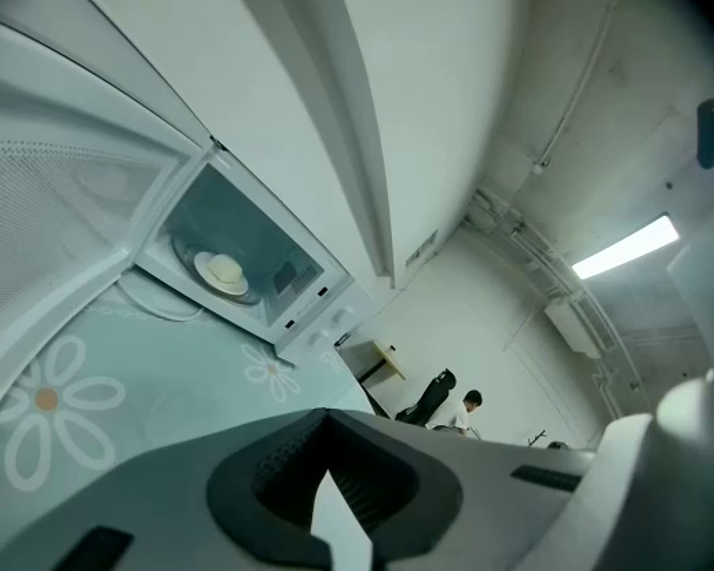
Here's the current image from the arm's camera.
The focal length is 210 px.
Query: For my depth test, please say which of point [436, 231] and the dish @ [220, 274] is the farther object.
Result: point [436, 231]
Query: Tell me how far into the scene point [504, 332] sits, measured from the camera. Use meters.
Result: 2.87
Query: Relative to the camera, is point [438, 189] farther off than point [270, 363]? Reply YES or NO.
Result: YES
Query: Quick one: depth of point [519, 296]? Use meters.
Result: 2.99
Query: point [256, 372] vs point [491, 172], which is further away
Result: point [491, 172]
